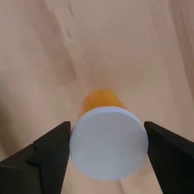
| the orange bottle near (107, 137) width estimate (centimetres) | 4 |
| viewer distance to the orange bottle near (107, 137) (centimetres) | 9 |
